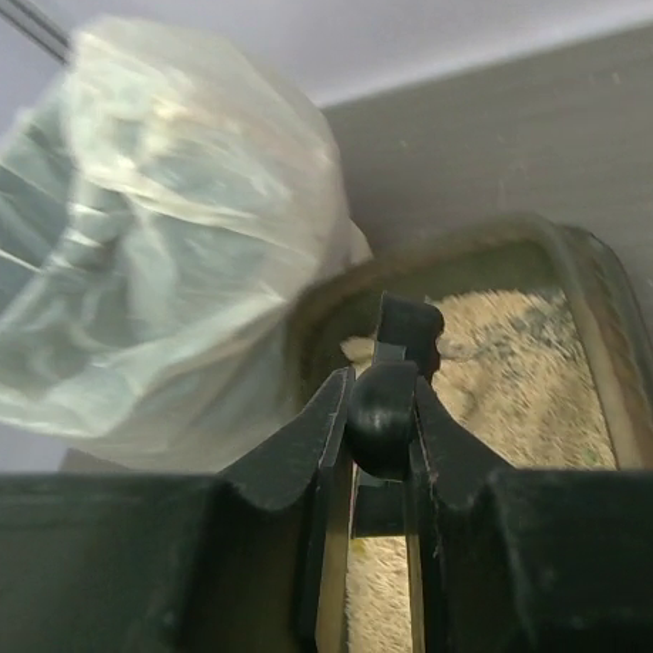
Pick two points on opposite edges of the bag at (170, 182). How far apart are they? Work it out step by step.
Real size ≈ 26.6 cm
Edges: (73, 444), (224, 40)
Size in pixels = sqrt((224 - 73)^2 + (444 - 40)^2) = 431 px
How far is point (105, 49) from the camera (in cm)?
30.0
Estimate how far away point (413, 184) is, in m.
0.573
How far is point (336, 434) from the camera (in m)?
0.100
